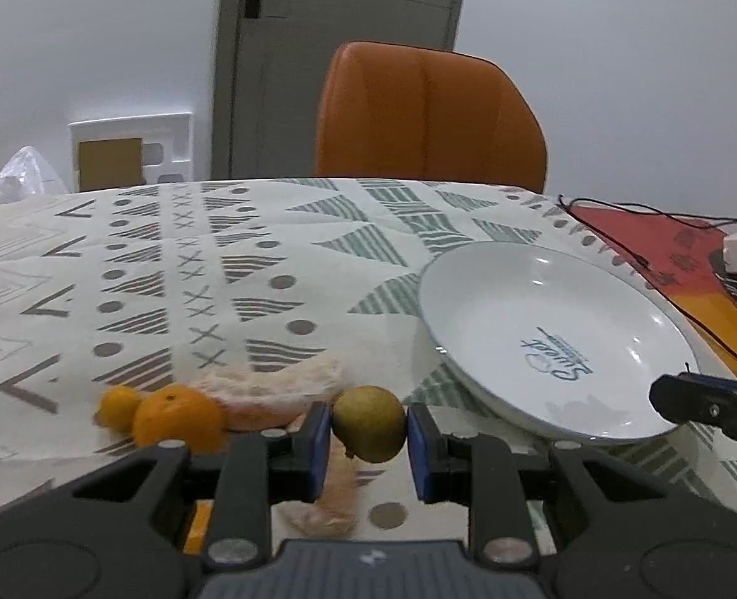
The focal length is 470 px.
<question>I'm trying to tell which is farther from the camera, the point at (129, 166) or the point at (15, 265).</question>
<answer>Looks like the point at (129, 166).</answer>
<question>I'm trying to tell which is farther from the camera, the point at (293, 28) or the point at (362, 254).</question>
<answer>Looks like the point at (293, 28).</answer>
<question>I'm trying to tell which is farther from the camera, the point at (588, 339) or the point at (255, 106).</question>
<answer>Looks like the point at (255, 106).</answer>
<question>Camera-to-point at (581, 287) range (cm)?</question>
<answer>35.5 centimetres from the camera.</answer>
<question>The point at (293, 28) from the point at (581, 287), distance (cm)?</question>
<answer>About 148.4 centimetres apart.</answer>
